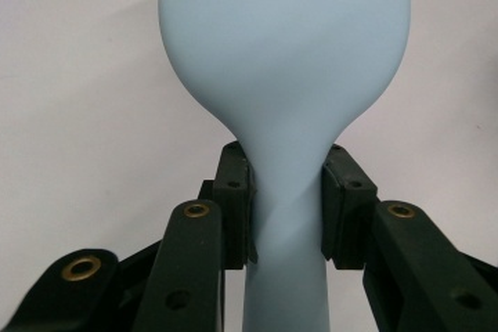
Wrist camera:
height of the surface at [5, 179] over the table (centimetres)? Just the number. 0.0
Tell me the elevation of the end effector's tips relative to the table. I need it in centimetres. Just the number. 10.6
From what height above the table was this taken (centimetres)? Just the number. 20.7
